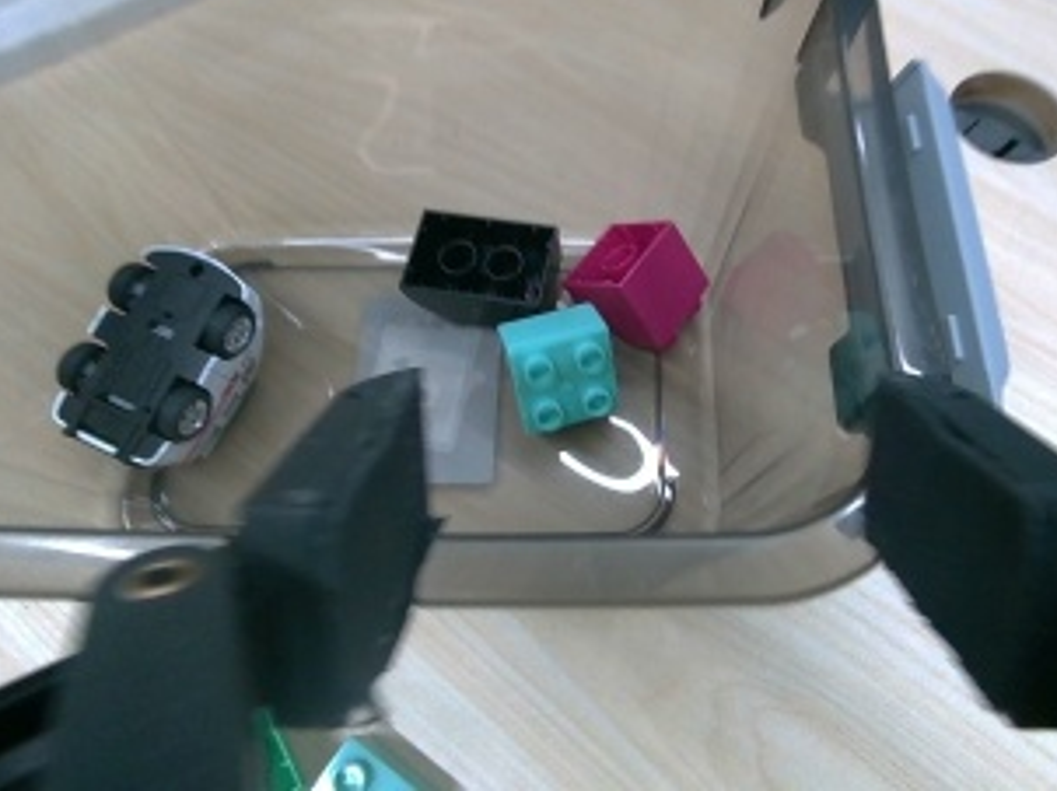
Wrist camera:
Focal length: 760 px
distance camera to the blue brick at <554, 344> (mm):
237
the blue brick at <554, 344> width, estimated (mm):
30
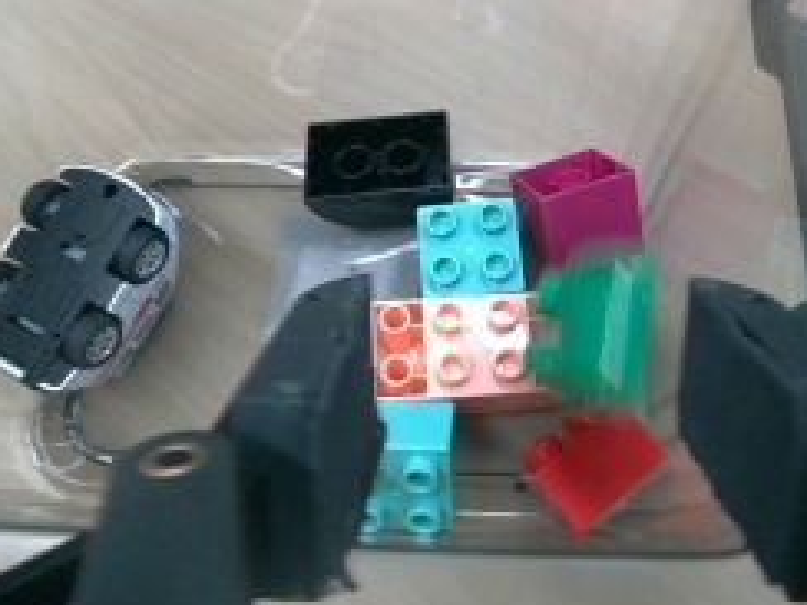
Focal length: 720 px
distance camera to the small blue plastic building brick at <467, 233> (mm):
226
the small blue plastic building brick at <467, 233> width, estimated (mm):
31
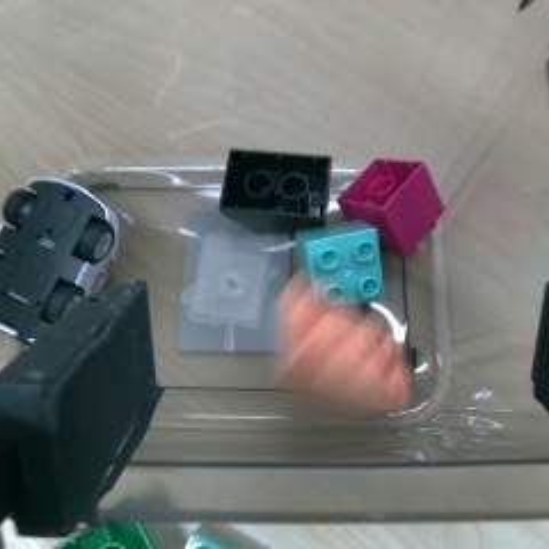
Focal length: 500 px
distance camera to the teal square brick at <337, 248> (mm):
214
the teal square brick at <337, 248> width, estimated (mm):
34
